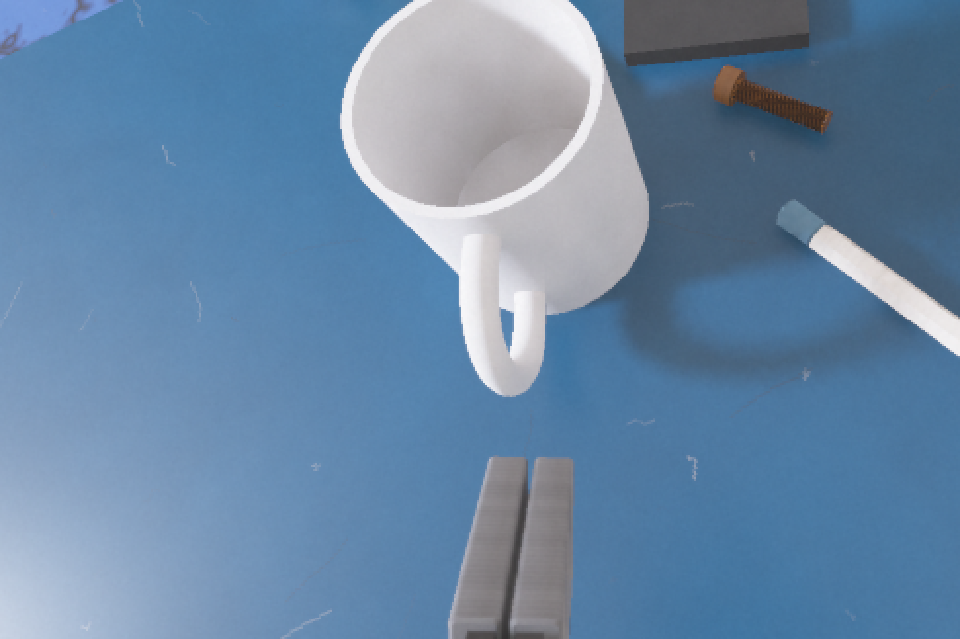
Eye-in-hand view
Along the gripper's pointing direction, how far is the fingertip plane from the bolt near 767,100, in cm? Looks like 17.2 centimeters.
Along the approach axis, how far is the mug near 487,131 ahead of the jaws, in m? That'd be 0.180 meters.
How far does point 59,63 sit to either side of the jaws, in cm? 22.8 centimeters left.
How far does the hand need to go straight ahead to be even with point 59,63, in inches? That'd be 10.4 inches.
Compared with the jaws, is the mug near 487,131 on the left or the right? The answer is left.
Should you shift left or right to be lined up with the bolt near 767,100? Looks like right.
